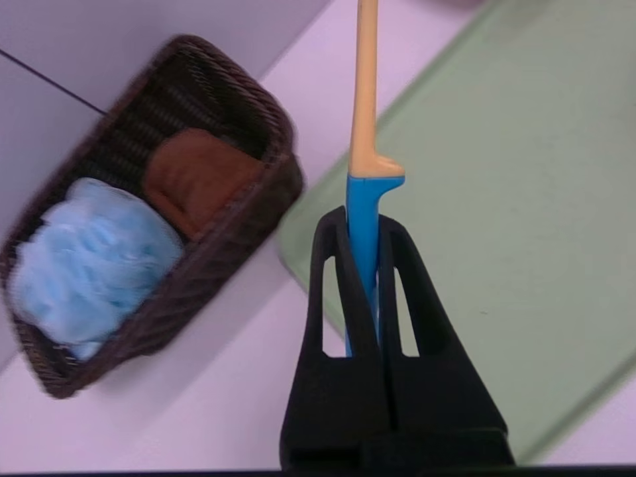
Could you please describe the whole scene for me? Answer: A black gripper holds a slim blue and orange object above a pale surface with a flat light green mat or board on it. To the left, a dark brown woven basket holds a light blue mesh puff and a brown cloth-like item.
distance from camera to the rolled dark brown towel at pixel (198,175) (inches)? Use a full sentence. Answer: The rolled dark brown towel at pixel (198,175) has a depth from the camera of 14.7 inches.
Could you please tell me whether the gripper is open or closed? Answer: Closed on an object
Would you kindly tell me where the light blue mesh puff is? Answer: The light blue mesh puff is in the dark brown woven basket, next to a brown cloth-like item.
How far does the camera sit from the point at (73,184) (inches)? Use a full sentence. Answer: Looking through the camera, the point at (73,184) is about 16.2 inches away.
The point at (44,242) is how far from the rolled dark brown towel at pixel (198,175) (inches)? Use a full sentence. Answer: distance from the rolled dark brown towel at pixel (198,175) to the point at (44,242) is roughly 5.3 inches
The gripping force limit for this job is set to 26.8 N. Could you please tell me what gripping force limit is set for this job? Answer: 26.8 N
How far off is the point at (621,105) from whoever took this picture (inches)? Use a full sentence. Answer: From the viewpoint of this photo, the point at (621,105) is 11.8 inches away.
